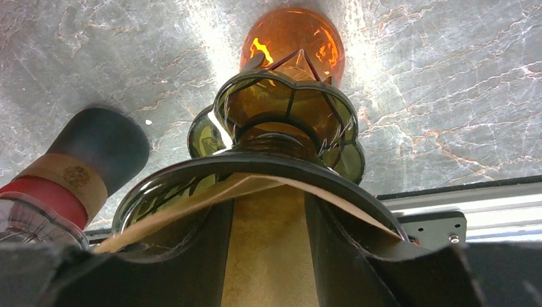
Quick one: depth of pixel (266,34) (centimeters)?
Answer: 24.7 cm
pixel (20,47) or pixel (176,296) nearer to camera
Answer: pixel (176,296)
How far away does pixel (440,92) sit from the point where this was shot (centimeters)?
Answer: 27.1 cm
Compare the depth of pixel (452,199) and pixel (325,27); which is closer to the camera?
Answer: pixel (325,27)
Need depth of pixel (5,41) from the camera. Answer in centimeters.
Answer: 29.3 cm
